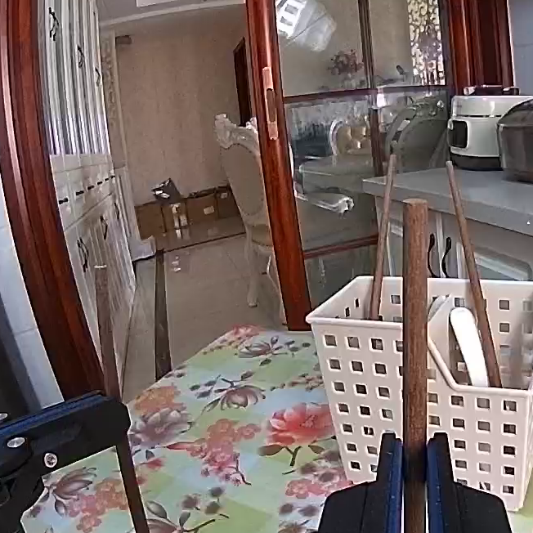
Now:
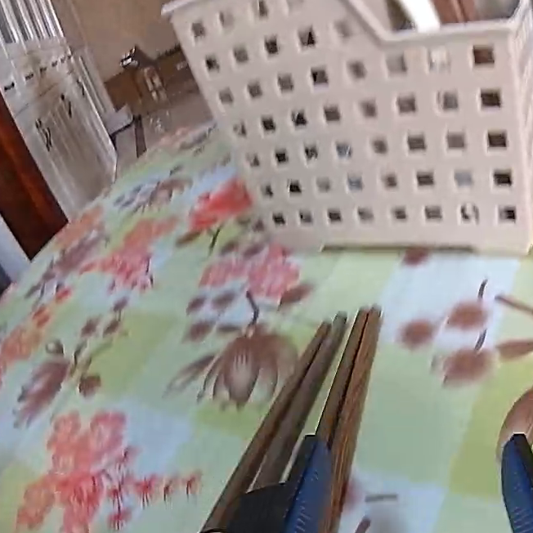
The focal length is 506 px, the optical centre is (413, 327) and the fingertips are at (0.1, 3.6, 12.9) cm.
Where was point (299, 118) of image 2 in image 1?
[387, 414]
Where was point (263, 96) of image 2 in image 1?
[366, 395]
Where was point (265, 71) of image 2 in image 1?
[371, 381]
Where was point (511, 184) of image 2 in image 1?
[513, 474]
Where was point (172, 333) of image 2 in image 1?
[269, 526]
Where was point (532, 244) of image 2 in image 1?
[521, 506]
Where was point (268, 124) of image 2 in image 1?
[364, 411]
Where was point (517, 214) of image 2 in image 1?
[515, 490]
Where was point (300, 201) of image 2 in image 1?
[373, 458]
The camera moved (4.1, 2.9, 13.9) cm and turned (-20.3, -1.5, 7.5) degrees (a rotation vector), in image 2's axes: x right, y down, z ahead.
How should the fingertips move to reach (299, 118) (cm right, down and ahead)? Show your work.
Same point in image 1: (387, 414)
Lens distortion: too large to triangulate
Depth by eye ~ 20.7 cm
Right of the camera ~ -5.1 cm
Down from the camera ~ -9.3 cm
From the fingertips = (right, down, depth) - fingertips = (-5.1, -9.3, 20.7) - (0.1, 3.6, 12.9) = (-5.2, -12.9, 7.8) cm
Between the fingers? no
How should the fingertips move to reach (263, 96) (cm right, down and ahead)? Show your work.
Same point in image 1: (366, 395)
Lens distortion: too large to triangulate
Depth by eye ~ 19.9 cm
Right of the camera ~ -6.6 cm
Down from the camera ~ -10.2 cm
From the fingertips = (right, down, depth) - fingertips = (-6.6, -10.2, 19.9) - (0.1, 3.6, 12.9) = (-6.7, -13.8, 7.0) cm
Between the fingers? no
